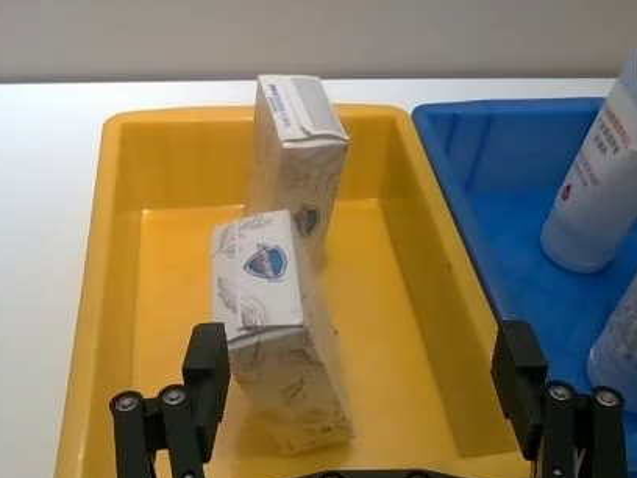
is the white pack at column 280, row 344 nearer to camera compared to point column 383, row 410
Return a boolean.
true
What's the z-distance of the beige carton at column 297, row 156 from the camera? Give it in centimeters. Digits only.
29.1
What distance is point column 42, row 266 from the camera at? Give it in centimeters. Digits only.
36.1
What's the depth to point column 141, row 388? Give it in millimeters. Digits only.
314
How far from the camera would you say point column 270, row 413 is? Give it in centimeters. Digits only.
25.4
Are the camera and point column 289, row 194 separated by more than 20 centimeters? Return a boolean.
true
